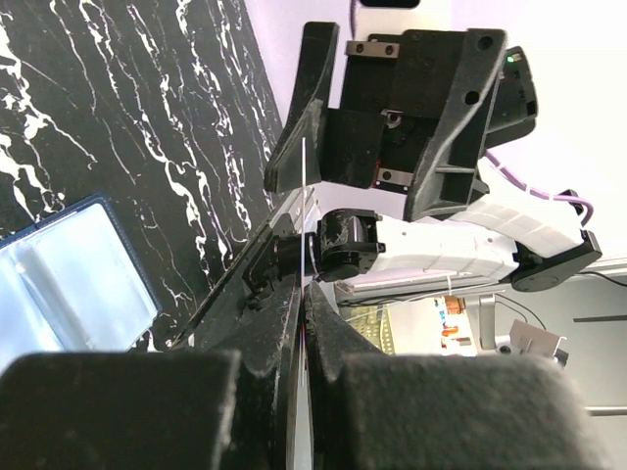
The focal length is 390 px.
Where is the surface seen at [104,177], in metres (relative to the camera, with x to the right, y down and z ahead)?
(-0.149, -0.044, 0.282)

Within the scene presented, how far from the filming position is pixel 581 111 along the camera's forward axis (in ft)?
2.11

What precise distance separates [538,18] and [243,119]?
1.593 ft

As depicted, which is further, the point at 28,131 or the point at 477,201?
the point at 477,201

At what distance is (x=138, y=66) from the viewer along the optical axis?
0.34 metres

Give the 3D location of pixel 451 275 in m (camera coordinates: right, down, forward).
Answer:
(0.298, 0.078, 0.791)

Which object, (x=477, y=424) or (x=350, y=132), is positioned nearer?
(x=477, y=424)

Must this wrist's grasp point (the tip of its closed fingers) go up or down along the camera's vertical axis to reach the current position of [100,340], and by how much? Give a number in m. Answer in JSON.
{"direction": "down", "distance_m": 0.046}

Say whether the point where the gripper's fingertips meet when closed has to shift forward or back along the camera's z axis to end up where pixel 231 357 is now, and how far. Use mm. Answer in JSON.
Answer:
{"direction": "back", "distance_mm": 114}

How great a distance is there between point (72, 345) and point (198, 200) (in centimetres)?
20.3

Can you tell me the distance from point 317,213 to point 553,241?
44.8 cm

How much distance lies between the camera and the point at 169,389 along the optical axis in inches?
1.25

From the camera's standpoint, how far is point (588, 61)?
607mm

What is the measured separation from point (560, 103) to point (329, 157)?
58.8 cm

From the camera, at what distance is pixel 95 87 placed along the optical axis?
0.943ft

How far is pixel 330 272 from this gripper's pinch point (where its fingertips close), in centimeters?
35.1

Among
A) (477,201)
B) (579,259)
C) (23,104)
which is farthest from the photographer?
(579,259)

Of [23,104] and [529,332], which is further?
[529,332]

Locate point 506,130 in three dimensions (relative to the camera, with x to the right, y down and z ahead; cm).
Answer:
(16.4, -8.8, 31.2)

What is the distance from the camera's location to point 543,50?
0.61 m

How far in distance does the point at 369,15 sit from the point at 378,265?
318mm

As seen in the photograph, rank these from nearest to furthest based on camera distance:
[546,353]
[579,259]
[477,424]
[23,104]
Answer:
[477,424], [23,104], [579,259], [546,353]

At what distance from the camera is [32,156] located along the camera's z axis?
230 mm

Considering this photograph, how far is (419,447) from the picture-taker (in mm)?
29

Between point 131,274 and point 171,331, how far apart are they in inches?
2.84

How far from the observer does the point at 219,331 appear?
1.306 ft

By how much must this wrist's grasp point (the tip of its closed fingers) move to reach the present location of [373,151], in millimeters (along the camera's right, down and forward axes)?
(46, -75, 102)
